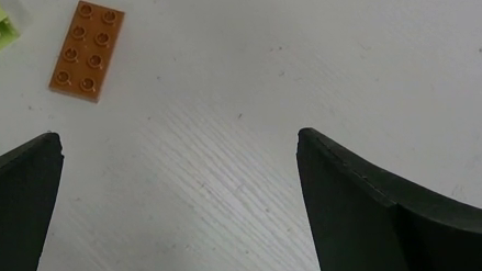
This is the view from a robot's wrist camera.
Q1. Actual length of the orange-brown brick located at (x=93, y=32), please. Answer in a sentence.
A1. I'd say 6.3 cm.

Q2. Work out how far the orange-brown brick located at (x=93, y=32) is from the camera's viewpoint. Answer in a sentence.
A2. It's about 28.5 cm away.

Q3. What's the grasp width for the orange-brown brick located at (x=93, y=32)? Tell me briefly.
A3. Probably around 3.1 cm.

